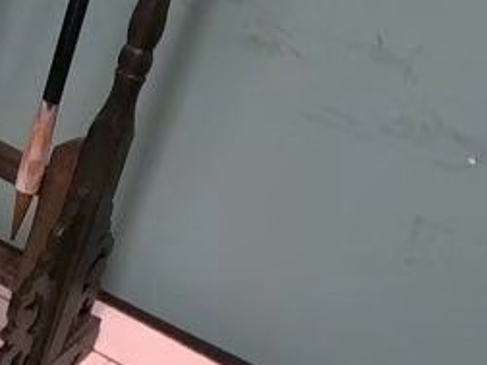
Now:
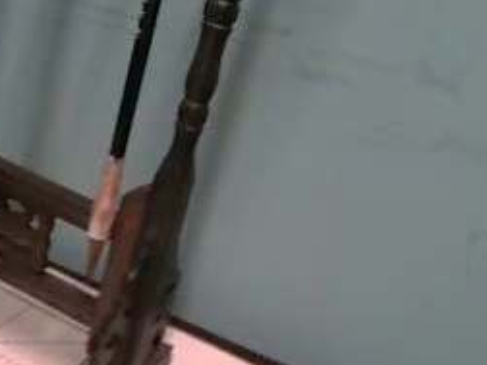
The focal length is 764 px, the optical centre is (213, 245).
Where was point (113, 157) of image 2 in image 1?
[46, 102]
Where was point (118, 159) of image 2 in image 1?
[52, 105]
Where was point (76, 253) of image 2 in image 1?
[3, 216]
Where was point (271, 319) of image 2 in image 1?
[206, 300]
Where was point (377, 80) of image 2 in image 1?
[330, 54]
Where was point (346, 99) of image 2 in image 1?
[297, 72]
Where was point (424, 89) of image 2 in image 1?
[376, 67]
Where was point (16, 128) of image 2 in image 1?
out of view
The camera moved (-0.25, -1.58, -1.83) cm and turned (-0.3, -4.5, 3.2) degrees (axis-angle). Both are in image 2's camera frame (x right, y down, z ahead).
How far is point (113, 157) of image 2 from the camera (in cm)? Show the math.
In image 1: (46, 102)
Lens distortion: small
Without the rotation = (46, 102) rotated by (0.3, 4.5, -3.2) degrees = (100, 108)
Disparity in y = 108 − 157 = -49 px
Pixels from centre = 108 − 245 = -137 px
Depth = (focal length × move down − pixels from centre × move ahead) ÷ disparity = (764 × (-1.58) − (-137) × (-1.83)) ÷ (-49) = (-1207.12 − 250.71) ÷ (-49) = -1457.83 ÷ (-49) = 29.8 cm
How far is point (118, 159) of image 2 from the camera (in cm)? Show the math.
In image 1: (52, 105)
Lens distortion: small
Without the rotation = (52, 105) rotated by (0.3, 4.5, -3.2) degrees = (106, 110)
Disparity in y = 110 − 159 = -49 px
Pixels from centre = 110 − 245 = -135 px
Depth = (focal length × move down − pixels from centre × move ahead) ÷ disparity = (764 × (-1.58) − (-135) × (-1.83)) ÷ (-49) = (-1207.12 − 247.05) ÷ (-49) = -1454.17 ÷ (-49) = 29.7 cm
